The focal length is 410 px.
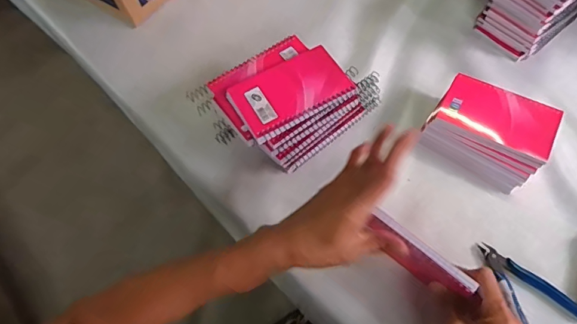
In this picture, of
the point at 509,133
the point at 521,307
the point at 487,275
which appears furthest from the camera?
the point at 509,133

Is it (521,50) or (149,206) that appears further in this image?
(149,206)

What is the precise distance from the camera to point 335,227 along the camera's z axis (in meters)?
0.364

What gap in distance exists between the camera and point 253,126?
462mm

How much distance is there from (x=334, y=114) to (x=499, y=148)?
19.7cm

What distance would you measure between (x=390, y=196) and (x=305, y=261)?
6.90 inches

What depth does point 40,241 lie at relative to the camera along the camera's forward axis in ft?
4.935

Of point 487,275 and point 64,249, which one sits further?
point 64,249

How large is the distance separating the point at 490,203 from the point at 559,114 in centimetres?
13.5

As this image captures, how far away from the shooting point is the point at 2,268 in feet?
4.941

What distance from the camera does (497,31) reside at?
58.8 centimetres

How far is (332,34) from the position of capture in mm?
625

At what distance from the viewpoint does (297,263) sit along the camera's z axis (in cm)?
37.6

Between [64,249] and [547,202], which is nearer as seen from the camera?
[547,202]

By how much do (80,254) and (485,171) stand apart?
4.752ft

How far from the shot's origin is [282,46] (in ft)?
1.702

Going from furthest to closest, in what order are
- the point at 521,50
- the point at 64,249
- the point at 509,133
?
the point at 64,249
the point at 521,50
the point at 509,133

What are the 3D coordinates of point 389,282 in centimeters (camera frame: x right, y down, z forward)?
(11.6, 13.7, 46.7)

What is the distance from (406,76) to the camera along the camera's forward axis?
23.16 inches

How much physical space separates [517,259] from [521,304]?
0.160 feet

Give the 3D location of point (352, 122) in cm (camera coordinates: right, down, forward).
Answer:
(8.6, -5.2, 54.0)

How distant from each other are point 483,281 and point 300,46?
0.339 metres

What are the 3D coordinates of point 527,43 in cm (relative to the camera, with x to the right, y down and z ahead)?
(33.9, -16.8, 56.2)
